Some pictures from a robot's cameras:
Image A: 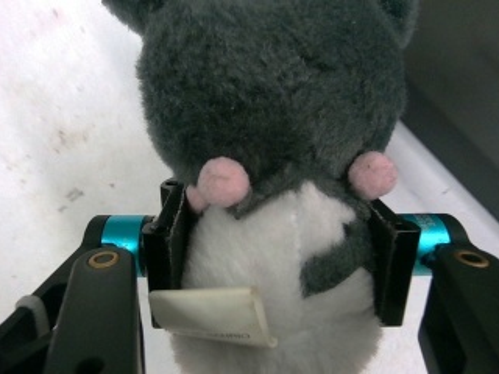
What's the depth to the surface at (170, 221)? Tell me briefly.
About 8.2cm.
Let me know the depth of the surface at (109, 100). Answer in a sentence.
I'd estimate 17.5cm.
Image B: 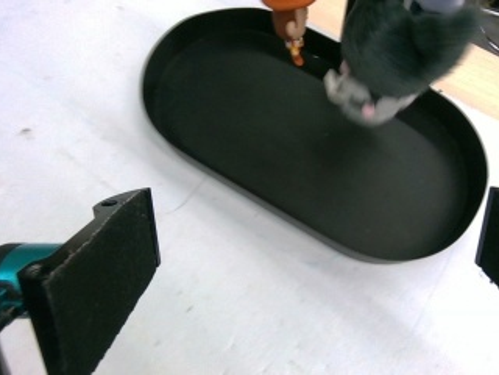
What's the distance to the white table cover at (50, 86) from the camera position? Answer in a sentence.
The camera is 33.8cm from the white table cover at (50, 86).
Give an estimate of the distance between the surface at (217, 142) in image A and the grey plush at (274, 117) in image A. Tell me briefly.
roughly 1.3cm
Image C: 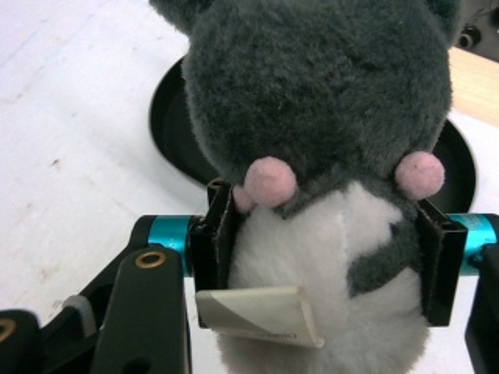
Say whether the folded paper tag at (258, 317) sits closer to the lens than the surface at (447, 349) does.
Yes
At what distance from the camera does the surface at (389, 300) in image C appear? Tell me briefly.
About 7.7cm.
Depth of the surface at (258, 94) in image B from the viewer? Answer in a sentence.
It's roughly 31.3cm from the lens.
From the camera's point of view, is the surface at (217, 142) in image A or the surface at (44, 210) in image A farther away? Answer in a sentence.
The surface at (44, 210) in image A sits farther back.
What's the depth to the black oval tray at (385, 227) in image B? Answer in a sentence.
The black oval tray at (385, 227) in image B sits about 26.3cm away.
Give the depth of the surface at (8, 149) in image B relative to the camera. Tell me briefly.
Close to 32.0cm.
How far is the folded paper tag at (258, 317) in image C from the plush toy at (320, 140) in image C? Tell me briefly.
Best guess: 4.0cm.
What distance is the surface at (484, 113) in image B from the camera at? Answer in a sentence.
I'd estimate 30.7cm.
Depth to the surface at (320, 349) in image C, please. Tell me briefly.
Approximately 7.4cm.
